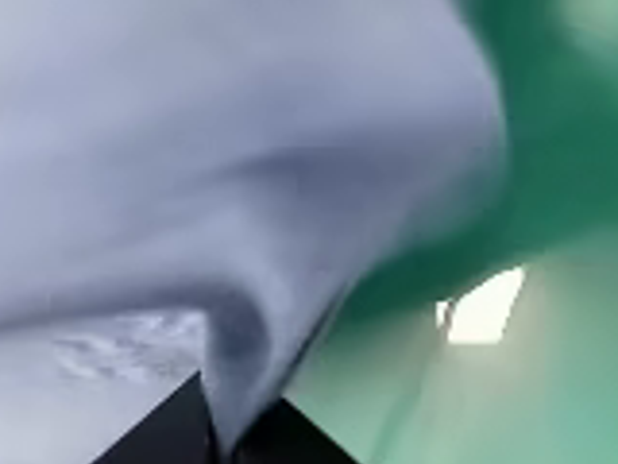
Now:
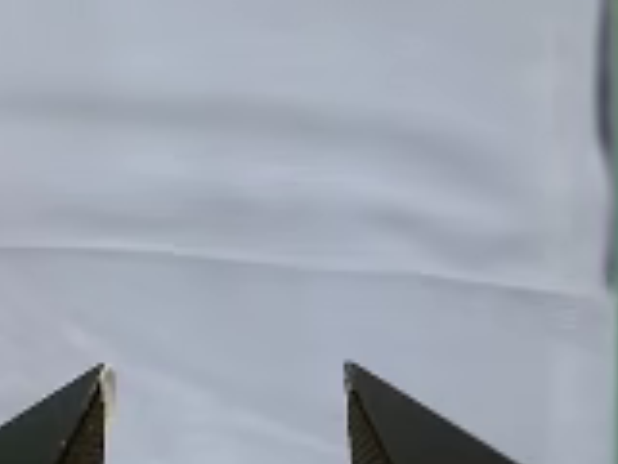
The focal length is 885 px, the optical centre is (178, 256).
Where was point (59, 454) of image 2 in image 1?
on the gripper
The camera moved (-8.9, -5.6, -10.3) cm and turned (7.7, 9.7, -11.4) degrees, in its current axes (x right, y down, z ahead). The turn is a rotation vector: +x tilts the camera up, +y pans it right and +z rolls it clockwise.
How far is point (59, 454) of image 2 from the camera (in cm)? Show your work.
Same point in image 1: it moves with the camera, so can't triangulate
Depth by eye ≈ 13.3 cm
